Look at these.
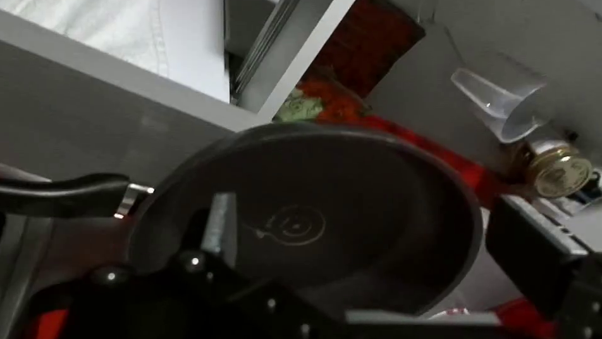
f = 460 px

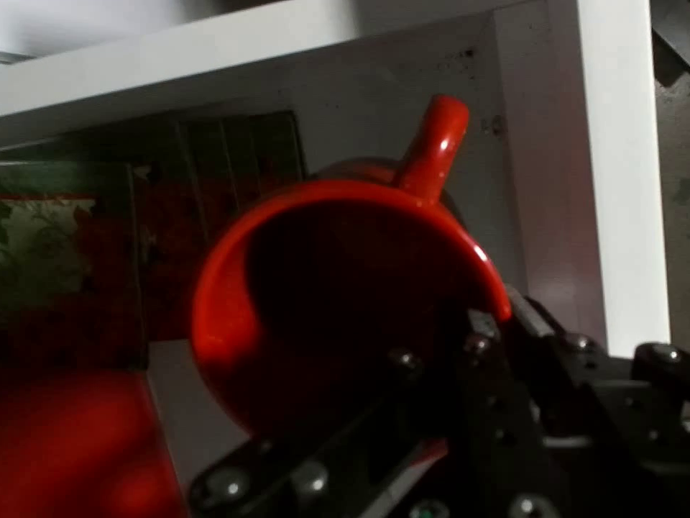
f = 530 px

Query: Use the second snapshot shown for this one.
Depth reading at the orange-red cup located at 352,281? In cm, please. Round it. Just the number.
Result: 21
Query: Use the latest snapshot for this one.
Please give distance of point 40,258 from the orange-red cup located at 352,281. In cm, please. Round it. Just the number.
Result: 22
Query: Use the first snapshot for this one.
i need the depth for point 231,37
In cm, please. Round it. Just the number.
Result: 64
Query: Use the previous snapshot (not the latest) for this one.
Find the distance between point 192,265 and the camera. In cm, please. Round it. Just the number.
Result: 11
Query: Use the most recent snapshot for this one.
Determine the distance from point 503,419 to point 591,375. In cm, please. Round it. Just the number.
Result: 3
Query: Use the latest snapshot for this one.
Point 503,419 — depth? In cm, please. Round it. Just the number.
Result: 9
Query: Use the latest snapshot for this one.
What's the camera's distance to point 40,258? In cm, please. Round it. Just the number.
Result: 34
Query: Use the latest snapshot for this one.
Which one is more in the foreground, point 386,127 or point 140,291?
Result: point 386,127
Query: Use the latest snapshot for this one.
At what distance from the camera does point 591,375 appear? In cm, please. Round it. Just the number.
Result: 11
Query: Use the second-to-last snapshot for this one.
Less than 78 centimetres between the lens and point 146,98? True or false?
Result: true
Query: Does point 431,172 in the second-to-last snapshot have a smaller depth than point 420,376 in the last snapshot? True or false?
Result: false
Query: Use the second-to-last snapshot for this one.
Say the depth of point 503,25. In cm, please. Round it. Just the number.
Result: 54
